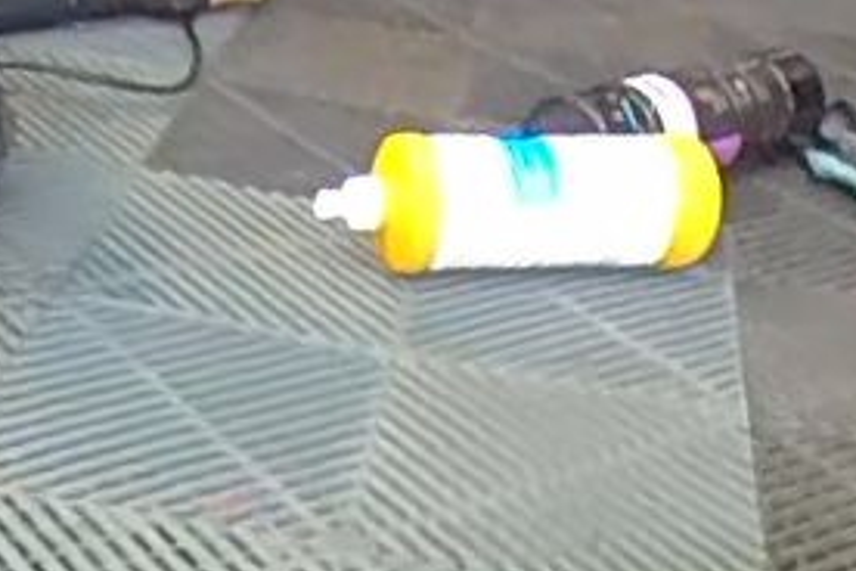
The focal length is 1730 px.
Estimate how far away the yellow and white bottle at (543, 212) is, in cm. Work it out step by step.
Edge pixels: (313, 202), (725, 202)
Real size ≈ 25.6 cm
Size in the image = 725 − 313 = 412 px
Distance from the camera = focal length × real size ÷ size in the image = 1730 × 25.6 ÷ 412 = 107.5 cm
